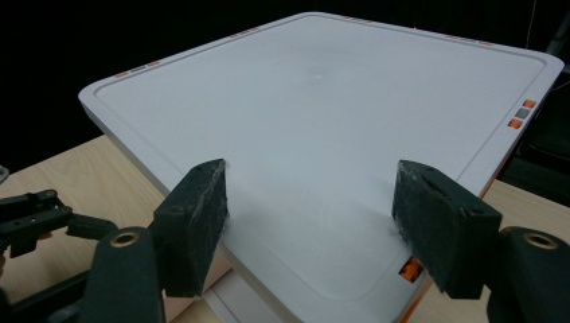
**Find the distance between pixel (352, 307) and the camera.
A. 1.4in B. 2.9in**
B. 2.9in

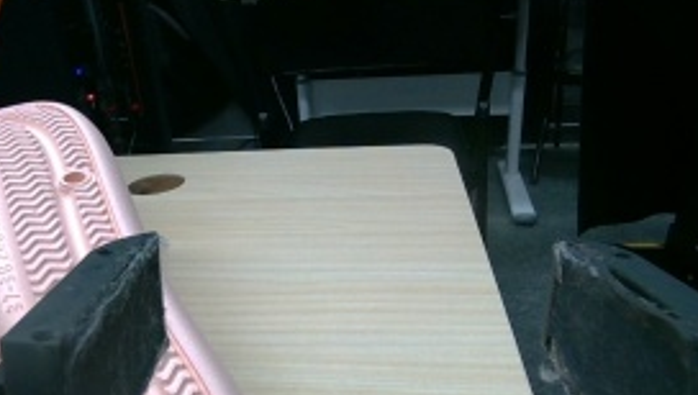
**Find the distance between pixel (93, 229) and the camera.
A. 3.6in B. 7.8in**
B. 7.8in

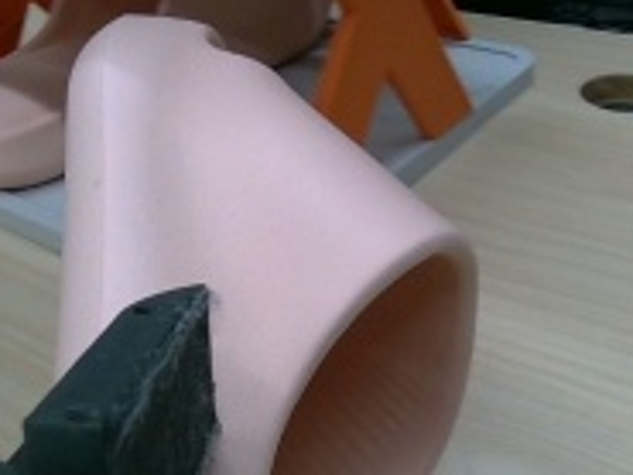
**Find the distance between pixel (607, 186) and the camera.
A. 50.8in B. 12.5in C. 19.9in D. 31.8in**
B. 12.5in

